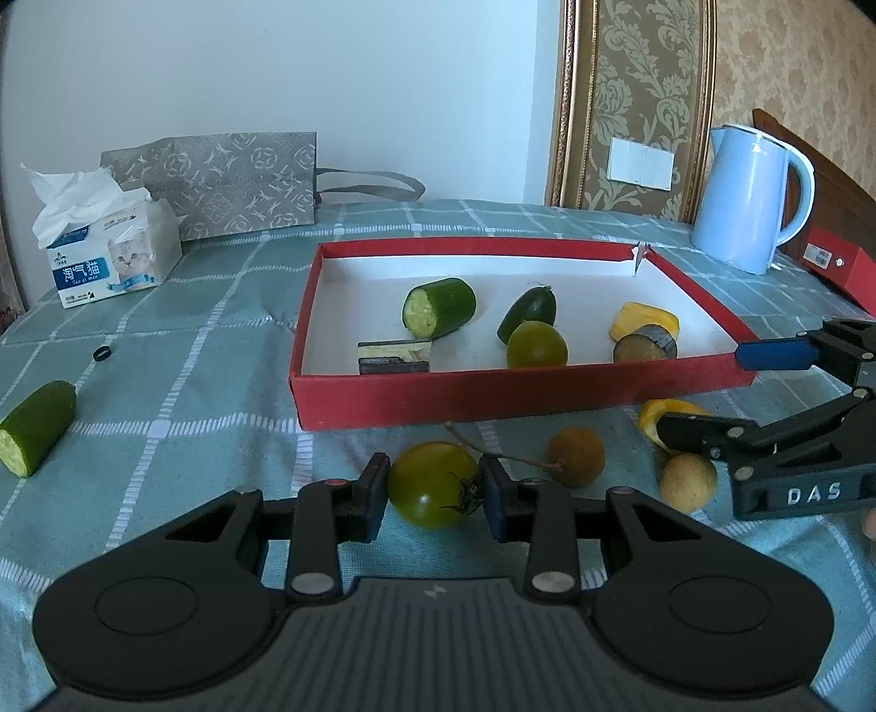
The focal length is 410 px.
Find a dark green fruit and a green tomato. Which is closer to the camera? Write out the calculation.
Dark green fruit: at (528, 313), depth: about 24.3 cm
Green tomato: at (432, 484), depth: about 12.9 cm
Comparison: 12.9 < 24.3
Answer: green tomato
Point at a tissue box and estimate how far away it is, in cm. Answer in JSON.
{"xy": [110, 257], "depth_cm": 28.9}
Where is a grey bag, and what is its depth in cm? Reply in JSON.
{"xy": [220, 183], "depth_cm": 40.5}
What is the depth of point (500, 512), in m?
0.099
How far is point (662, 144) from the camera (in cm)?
68.1
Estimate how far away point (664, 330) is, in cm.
23.2
